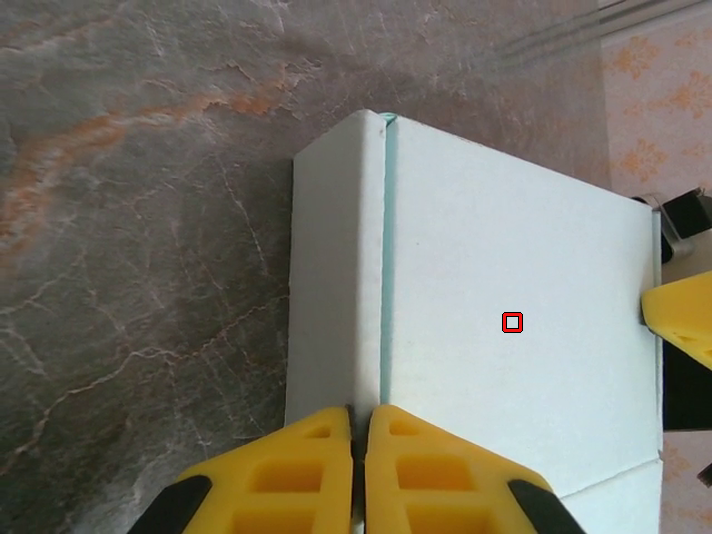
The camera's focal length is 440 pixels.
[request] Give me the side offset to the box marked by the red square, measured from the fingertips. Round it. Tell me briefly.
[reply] Looks like 4 cm right.
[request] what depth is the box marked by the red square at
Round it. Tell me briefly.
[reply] Somewhere near 12 cm.
